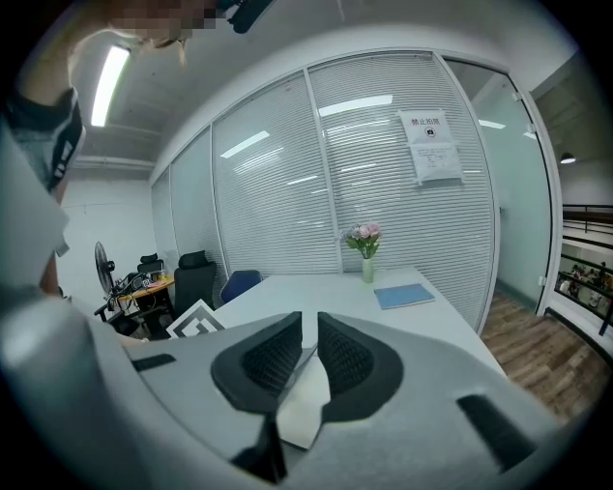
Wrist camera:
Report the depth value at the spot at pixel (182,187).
about 58 inches

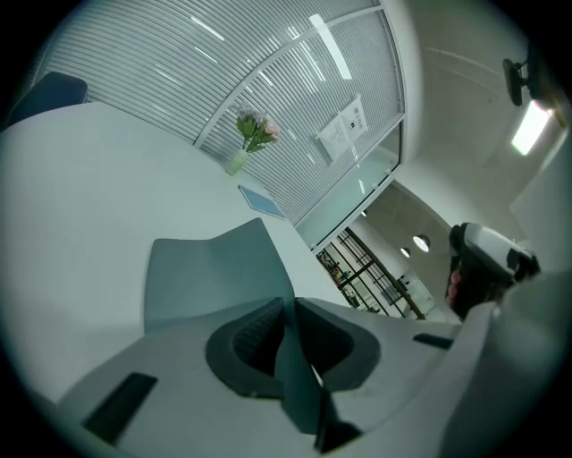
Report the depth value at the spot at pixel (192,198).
about 10 inches

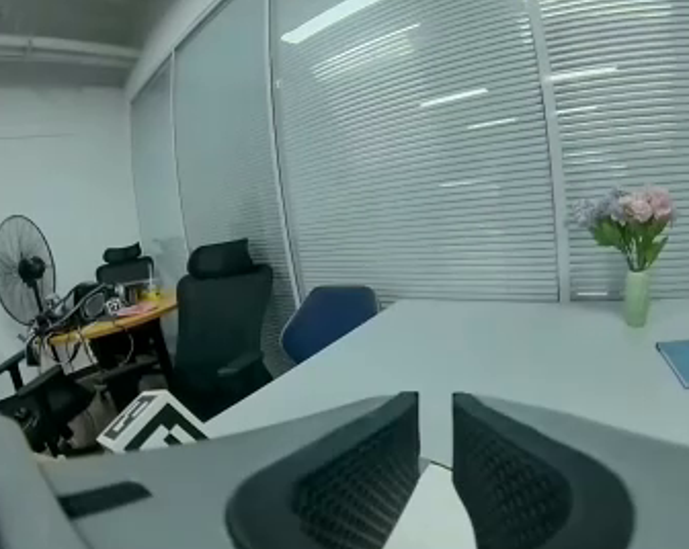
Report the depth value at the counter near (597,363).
about 16 inches

